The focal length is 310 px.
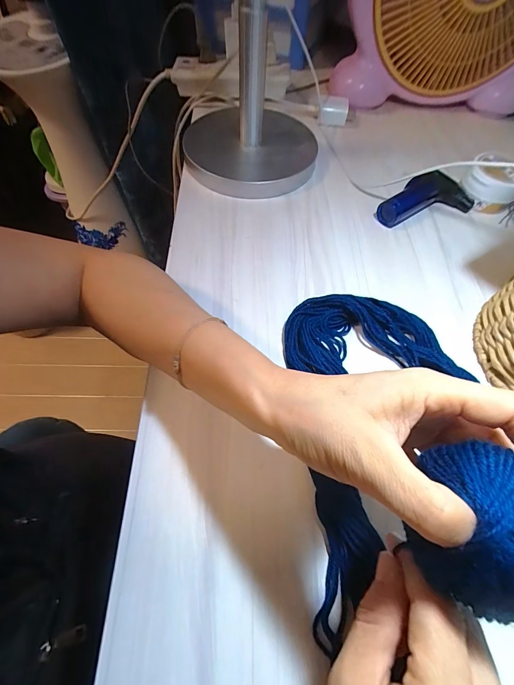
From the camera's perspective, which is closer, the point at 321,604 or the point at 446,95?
the point at 321,604

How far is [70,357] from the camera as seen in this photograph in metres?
1.163

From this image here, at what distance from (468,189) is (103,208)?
82.6 centimetres

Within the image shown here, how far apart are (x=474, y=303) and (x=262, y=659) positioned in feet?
1.155

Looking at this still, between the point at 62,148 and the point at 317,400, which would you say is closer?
the point at 317,400

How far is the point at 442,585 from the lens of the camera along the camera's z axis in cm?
11.8

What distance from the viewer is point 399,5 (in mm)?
413

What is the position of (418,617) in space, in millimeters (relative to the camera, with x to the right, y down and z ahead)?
(64, 108, 121)

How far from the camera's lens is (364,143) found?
45.5cm

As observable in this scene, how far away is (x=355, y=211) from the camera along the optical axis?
37.8 cm

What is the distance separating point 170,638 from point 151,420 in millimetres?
132

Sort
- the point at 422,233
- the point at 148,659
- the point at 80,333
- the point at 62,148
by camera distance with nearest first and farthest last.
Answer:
the point at 148,659, the point at 422,233, the point at 62,148, the point at 80,333

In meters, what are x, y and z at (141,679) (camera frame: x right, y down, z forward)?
(-0.064, 0.186, 0.170)

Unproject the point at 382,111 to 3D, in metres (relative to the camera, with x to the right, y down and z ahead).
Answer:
(0.207, -0.380, 0.507)

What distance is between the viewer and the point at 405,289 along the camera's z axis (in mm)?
334

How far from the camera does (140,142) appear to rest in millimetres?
619

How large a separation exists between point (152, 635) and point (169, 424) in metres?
0.124

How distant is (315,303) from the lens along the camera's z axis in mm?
284

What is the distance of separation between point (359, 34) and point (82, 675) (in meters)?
0.852

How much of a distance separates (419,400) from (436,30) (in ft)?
1.906

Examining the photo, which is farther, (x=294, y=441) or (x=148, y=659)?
(x=148, y=659)

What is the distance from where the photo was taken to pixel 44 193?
3.712ft

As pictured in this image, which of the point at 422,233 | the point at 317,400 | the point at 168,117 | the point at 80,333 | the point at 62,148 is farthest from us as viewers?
the point at 80,333
